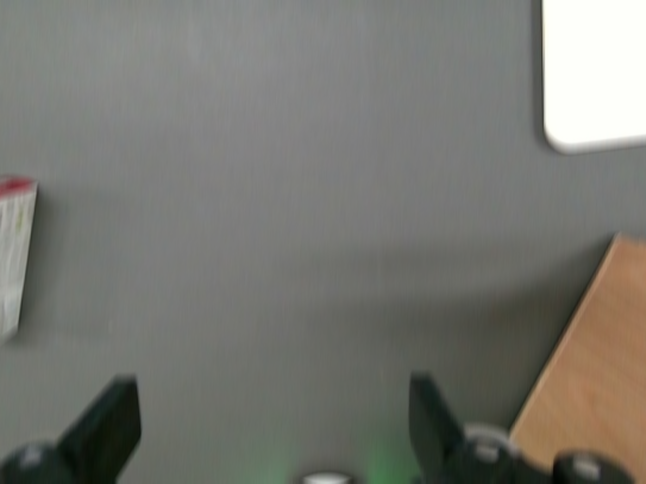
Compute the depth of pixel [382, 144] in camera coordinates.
approx. 22.7 inches
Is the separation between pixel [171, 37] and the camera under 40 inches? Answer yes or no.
yes
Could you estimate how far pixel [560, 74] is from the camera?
approx. 21.9 inches
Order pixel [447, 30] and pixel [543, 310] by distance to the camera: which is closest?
pixel [447, 30]
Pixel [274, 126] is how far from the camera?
approx. 22.3 inches
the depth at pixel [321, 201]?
approx. 23.3 inches
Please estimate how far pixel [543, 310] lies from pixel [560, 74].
approx. 12.0 inches
